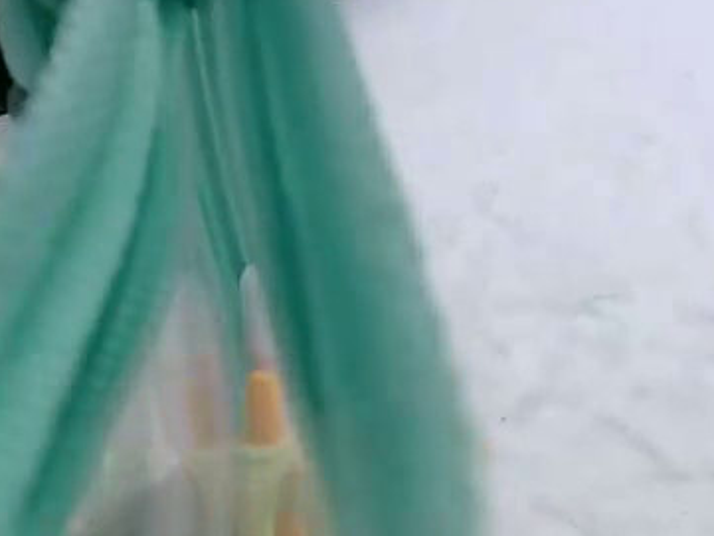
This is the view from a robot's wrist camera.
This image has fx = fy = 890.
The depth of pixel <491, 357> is 318 millimeters.
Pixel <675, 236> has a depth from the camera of 357 millimeters.
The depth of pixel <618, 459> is 284 millimeters.
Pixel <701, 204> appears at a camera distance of 369 millimeters.
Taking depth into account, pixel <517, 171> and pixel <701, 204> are 73 millimeters apart.
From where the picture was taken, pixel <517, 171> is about 395 millimeters away.
